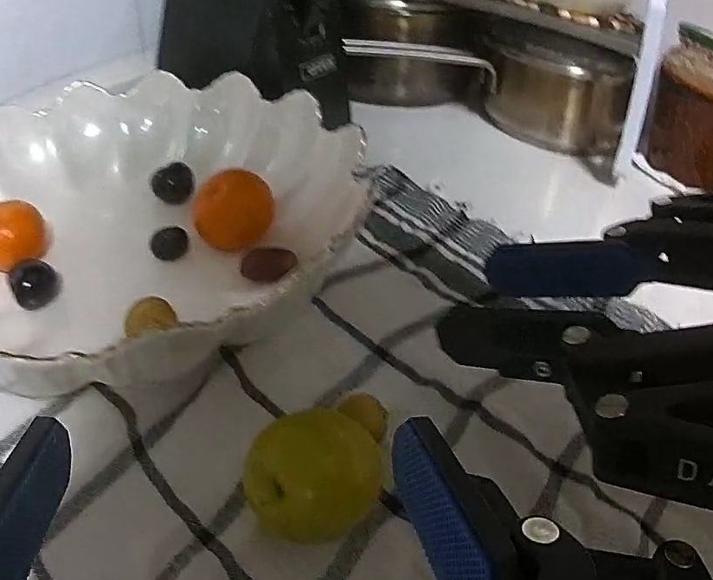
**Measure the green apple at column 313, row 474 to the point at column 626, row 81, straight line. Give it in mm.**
429

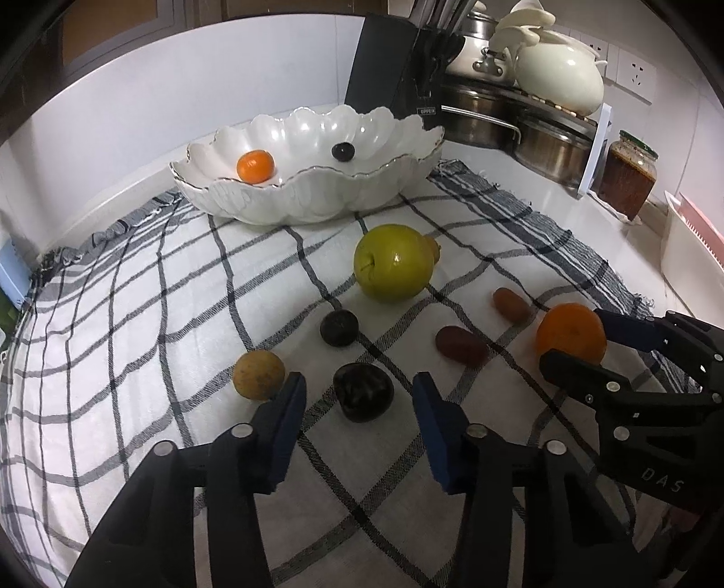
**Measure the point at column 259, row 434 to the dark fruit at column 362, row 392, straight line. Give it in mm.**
56

